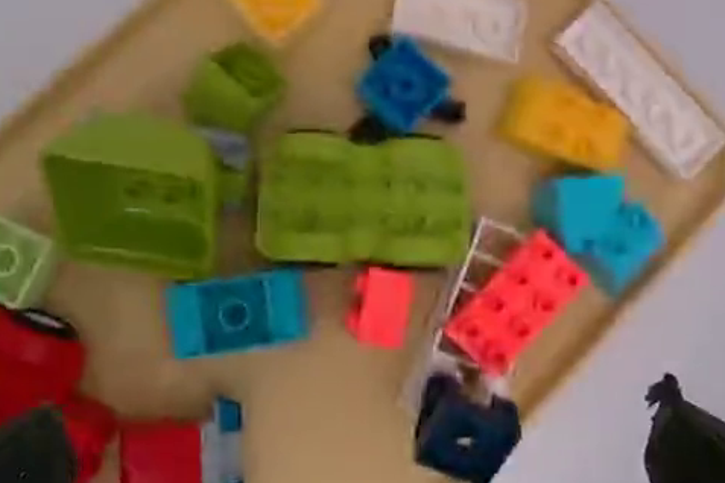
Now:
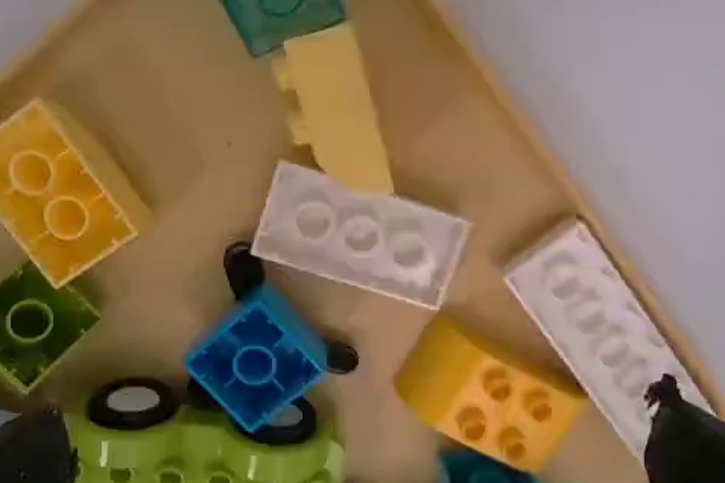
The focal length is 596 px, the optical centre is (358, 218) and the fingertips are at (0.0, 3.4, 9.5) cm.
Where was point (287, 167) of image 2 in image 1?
out of view
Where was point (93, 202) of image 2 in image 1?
out of view
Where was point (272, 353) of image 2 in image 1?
[418, 72]
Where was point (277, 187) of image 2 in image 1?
out of view
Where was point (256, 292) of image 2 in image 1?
[399, 40]
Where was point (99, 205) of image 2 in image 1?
out of view
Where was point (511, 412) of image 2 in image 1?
[580, 125]
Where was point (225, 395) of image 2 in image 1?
[387, 107]
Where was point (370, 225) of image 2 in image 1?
[464, 9]
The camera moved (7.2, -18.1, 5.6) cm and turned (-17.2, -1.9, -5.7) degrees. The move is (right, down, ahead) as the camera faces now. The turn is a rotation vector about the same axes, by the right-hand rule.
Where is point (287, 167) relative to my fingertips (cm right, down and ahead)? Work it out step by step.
Same point in image 1: out of view, so can't triangulate
Depth by eye: about 18.8 cm
Right of the camera = (x - centre x) * depth / focal length = (287 - 358) * 18.8 / 596 = -2.2 cm
Down from the camera = (y - centre y) * depth / focal length = (167 - 218) * 18.8 / 596 = -1.6 cm
From the fingertips = (right, down, depth) - fingertips = (-2.2, -1.6, 18.8) - (0.0, 3.4, 9.5) = (-2.2, -5.0, 9.3) cm
Is that point where the fingertips would close? no
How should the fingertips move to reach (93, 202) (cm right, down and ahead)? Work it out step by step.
Same point in image 1: out of view, so can't triangulate
Depth by eye: about 17.9 cm
Right of the camera = (x - centre x) * depth / focal length = (93 - 358) * 17.9 / 596 = -8.0 cm
Down from the camera = (y - centre y) * depth / focal length = (202 - 218) * 17.9 / 596 = -0.5 cm
From the fingertips = (right, down, depth) - fingertips = (-8.0, -0.5, 17.9) - (0.0, 3.4, 9.5) = (-8.0, -3.9, 8.4) cm
Is that point where the fingertips would close? no
